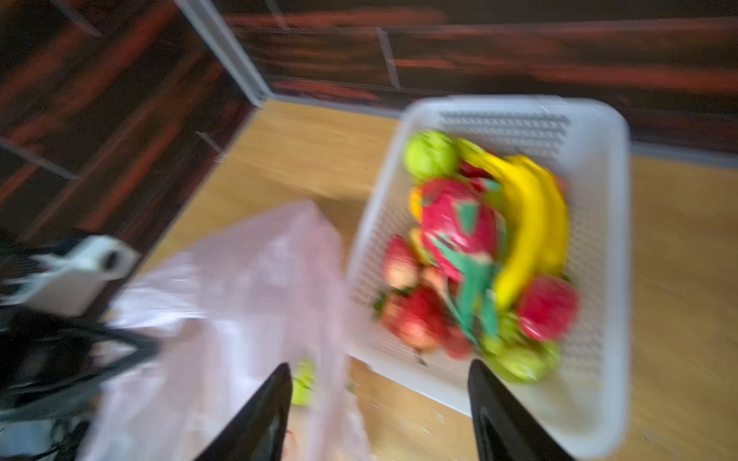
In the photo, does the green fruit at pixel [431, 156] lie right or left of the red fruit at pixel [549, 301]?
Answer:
left
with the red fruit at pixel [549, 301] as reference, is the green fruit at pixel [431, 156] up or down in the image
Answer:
up
